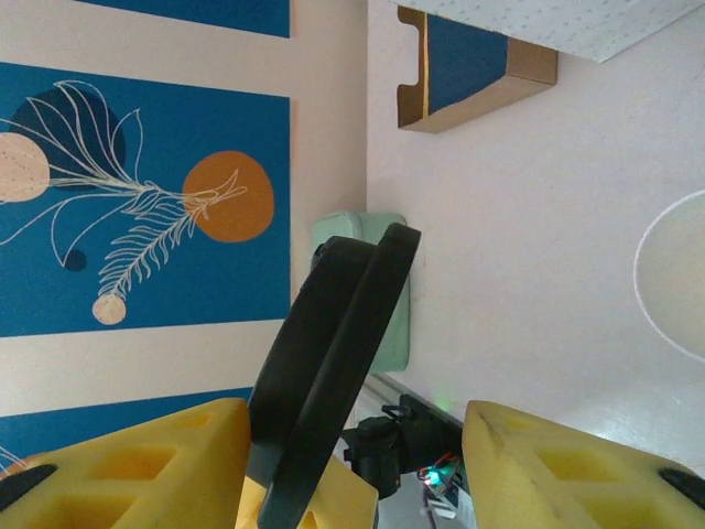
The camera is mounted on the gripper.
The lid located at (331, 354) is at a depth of 86 mm.
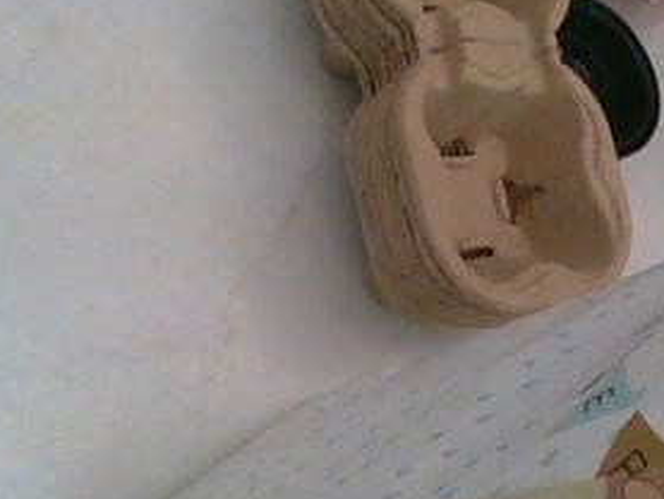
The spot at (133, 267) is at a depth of 364 mm.
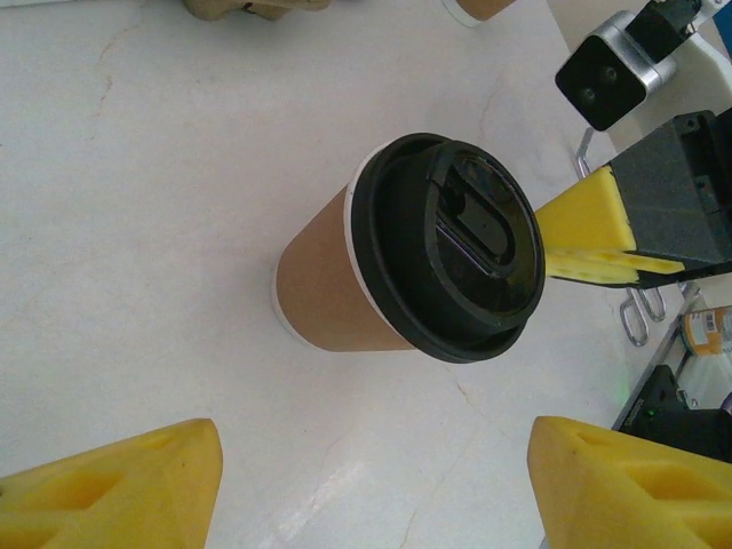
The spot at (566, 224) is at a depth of 183 mm.
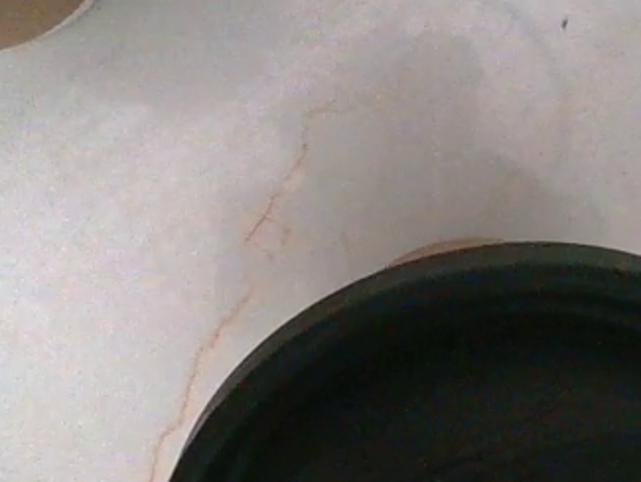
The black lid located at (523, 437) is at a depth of 68 mm.
